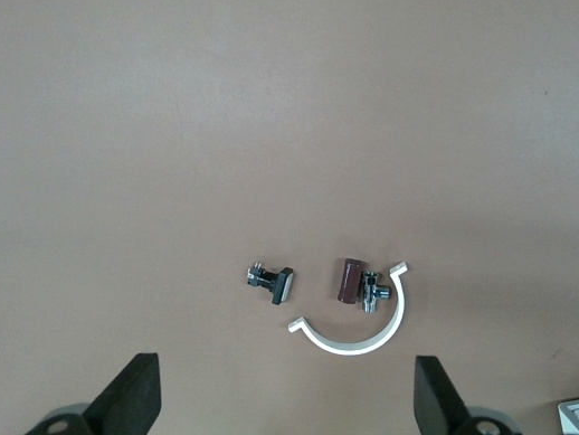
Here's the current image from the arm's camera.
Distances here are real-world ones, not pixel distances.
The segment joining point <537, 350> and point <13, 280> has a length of 830 millimeters.
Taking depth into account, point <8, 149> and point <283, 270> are 460 millimeters apart.
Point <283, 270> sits 654 millimeters from the camera.
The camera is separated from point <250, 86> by 621 millimeters.
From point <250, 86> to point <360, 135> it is 171 millimeters.
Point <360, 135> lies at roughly 612 millimeters from the camera.
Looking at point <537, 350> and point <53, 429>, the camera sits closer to point <53, 429>.
